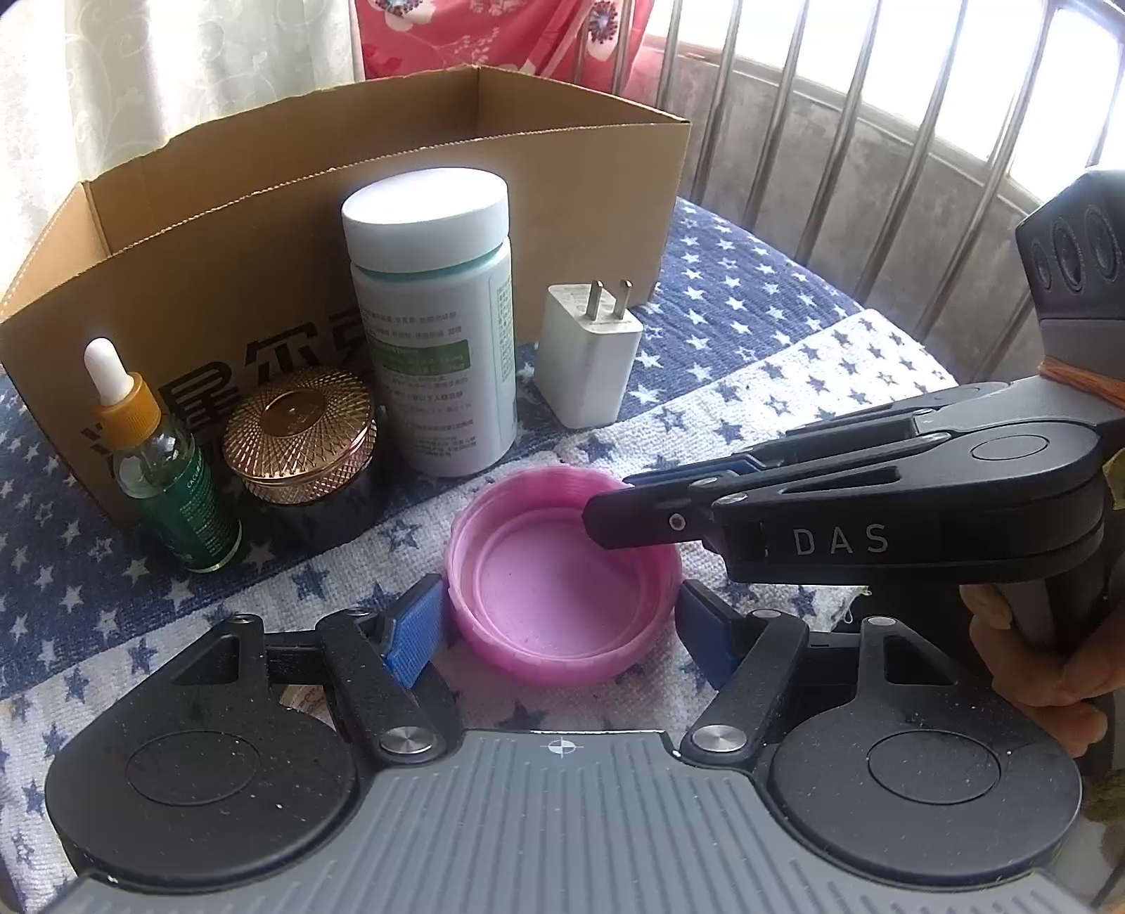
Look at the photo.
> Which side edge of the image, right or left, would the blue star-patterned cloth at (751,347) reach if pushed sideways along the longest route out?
left
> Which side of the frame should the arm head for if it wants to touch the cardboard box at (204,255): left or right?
left
